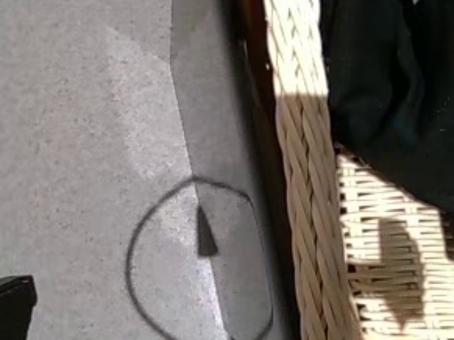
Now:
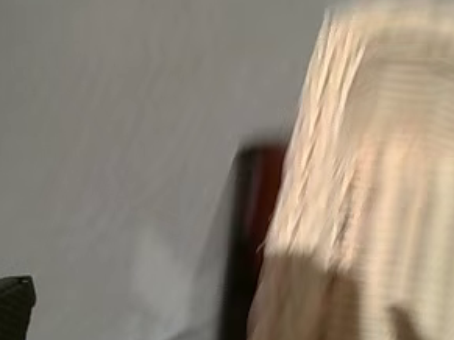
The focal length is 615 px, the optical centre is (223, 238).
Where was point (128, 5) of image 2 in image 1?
out of view
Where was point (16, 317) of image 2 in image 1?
on the gripper
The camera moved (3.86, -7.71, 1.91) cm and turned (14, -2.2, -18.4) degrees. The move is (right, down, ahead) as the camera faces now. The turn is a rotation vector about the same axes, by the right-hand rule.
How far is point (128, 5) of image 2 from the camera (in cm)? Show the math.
Match in image 1: out of view, so can't triangulate
Estimated depth ≈ 71.0 cm
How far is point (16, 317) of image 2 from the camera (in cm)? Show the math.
Match in image 1: it moves with the camera, so can't triangulate
Estimated depth ≈ 10.1 cm
